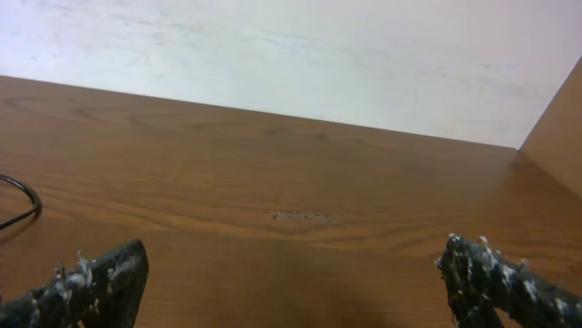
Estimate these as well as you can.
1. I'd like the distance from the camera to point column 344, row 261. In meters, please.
approx. 0.311 m
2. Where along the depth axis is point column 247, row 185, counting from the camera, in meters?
approx. 0.394 m
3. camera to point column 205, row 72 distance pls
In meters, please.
approx. 0.538 m
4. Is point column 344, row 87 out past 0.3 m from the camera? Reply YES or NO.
YES
